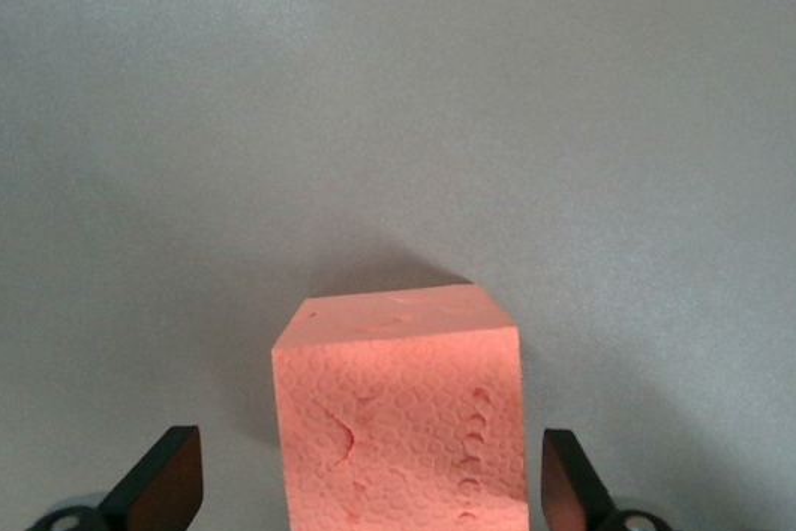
the pink block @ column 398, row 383 relative to the jaws, all three axes please 0.008 m right; 0.032 m up; 0.023 m back
